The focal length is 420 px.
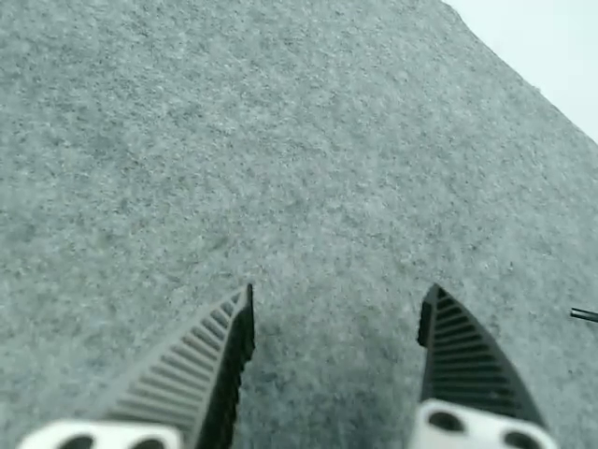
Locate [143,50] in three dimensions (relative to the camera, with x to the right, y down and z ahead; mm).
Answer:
(-82, -93, 225)

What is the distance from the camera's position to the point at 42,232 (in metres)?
0.165

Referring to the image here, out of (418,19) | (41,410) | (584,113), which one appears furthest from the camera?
(584,113)

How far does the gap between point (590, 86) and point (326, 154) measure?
29.2 cm

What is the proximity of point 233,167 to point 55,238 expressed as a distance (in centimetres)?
8.6

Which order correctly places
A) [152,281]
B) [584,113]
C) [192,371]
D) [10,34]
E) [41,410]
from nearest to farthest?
[192,371] → [41,410] → [152,281] → [10,34] → [584,113]

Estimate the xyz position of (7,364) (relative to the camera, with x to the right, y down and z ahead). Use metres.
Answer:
(-0.098, 0.047, 0.142)

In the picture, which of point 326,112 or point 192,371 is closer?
point 192,371

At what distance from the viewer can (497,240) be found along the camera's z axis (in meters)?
0.275

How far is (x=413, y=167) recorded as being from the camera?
273 mm

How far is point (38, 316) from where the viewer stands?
0.498ft

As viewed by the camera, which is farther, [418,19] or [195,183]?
[418,19]

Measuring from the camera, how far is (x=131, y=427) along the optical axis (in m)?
0.073

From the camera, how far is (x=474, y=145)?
0.313 meters

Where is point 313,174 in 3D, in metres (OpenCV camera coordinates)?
(0.009, -0.028, 0.235)

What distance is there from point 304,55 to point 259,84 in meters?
0.049

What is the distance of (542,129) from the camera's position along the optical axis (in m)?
0.368

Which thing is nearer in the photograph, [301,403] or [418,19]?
[301,403]

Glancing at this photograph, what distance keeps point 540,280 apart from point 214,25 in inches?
10.30

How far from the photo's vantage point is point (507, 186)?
307 millimetres

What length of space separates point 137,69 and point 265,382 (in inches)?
6.54

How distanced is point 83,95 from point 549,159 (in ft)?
1.130

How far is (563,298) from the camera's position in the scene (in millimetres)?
276
